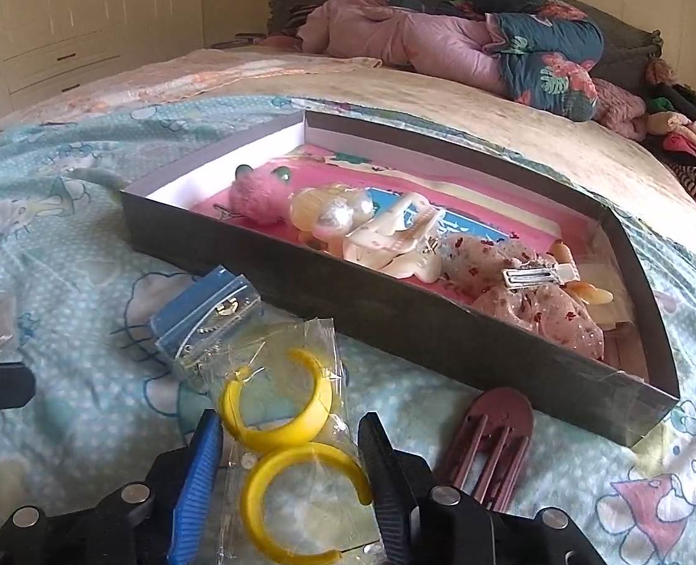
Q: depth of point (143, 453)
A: 4.4 in
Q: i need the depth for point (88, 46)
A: 61.0 in
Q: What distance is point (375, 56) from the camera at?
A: 45.4 in
